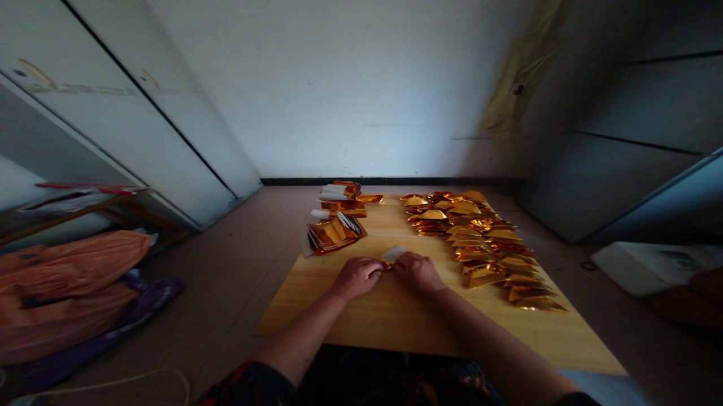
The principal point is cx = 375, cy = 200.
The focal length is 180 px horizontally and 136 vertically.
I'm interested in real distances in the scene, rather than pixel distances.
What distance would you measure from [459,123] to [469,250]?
1.412 metres

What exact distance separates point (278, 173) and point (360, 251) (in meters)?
1.594

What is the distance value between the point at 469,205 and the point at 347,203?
0.447 m

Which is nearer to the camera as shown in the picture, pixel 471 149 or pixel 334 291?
pixel 334 291

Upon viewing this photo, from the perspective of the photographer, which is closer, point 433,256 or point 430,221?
point 433,256

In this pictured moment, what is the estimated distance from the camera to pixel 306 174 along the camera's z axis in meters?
1.704

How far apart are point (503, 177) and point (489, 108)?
28.22 inches

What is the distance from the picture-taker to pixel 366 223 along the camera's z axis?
23.32 inches

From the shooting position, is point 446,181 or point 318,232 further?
point 446,181

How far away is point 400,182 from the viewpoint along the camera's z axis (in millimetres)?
1880

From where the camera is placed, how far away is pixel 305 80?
3.960 feet

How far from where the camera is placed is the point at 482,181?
66.48 inches

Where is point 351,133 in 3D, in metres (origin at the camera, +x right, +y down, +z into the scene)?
(-0.206, -0.754, 1.503)

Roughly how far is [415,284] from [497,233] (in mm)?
328

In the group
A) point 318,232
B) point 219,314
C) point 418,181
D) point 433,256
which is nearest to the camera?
point 433,256

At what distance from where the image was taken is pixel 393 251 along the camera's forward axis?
1.548ft

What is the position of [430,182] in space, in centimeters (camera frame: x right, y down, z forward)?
(59.6, -26.1, 192.0)

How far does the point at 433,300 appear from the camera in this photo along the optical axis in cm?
31.7

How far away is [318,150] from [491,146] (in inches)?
57.87

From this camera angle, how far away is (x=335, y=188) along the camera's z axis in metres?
0.638

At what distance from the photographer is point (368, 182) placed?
1.895 meters

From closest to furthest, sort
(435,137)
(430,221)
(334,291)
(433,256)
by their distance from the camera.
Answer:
(334,291) < (433,256) < (430,221) < (435,137)

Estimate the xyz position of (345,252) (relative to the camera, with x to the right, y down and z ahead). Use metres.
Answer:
(-0.080, 0.186, 0.483)
